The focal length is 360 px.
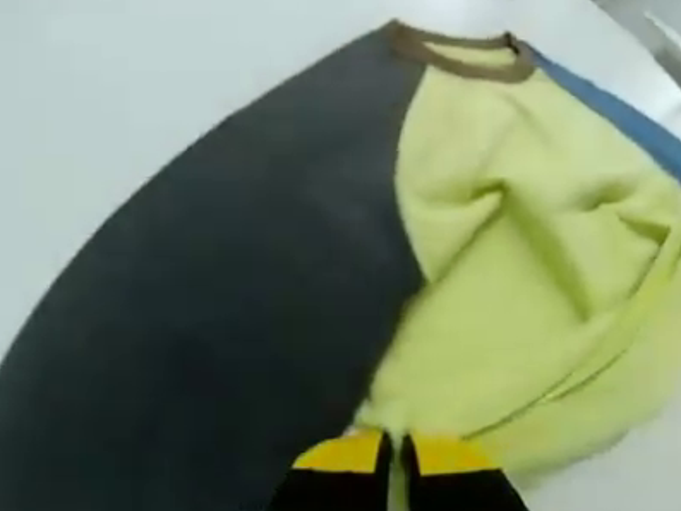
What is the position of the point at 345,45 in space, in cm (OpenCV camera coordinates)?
(-0.1, -13.7, 21.1)

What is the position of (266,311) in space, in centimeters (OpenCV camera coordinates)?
(-2.7, 2.0, 12.9)

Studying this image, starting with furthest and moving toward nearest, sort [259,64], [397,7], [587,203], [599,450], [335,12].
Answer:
[397,7] > [335,12] > [259,64] > [587,203] > [599,450]

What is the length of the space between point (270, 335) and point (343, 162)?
8.5cm

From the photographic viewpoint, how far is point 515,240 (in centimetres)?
16.1

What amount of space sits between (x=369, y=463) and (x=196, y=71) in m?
0.216

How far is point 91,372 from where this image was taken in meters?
0.108

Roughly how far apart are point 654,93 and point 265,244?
23.70 inches

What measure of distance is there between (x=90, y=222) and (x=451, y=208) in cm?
16.0

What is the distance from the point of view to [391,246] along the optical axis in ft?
0.487

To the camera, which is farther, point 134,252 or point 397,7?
point 397,7

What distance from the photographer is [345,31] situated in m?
0.228

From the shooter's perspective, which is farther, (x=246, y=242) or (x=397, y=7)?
(x=397, y=7)

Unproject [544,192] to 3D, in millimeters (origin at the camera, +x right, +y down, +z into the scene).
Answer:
(96, -32, 153)

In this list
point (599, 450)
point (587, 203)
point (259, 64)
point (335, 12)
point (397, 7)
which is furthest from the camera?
point (397, 7)

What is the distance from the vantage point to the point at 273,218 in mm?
147

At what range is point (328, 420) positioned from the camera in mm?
116

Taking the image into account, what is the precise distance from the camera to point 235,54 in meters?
0.198

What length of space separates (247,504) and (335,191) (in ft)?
0.421

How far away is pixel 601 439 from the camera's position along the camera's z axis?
4.53 inches

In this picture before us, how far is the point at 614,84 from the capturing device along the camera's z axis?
1.024 ft

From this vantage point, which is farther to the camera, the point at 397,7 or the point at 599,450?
the point at 397,7

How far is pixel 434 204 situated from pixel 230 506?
0.138 m
